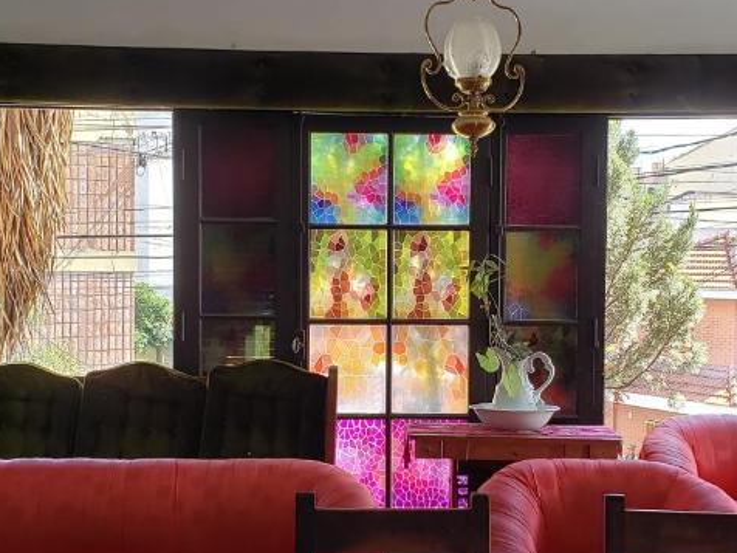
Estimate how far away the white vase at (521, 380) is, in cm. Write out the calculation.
Edge pixels: (498, 376), (556, 376)
Actual size ≈ 25.2 cm
Size in pixels = 556 - 498 = 58 px
Focal length ≈ 980 px
Depth = focal length × actual size / size in pixels = 980 × 25.2 / 58 = 425.8 cm
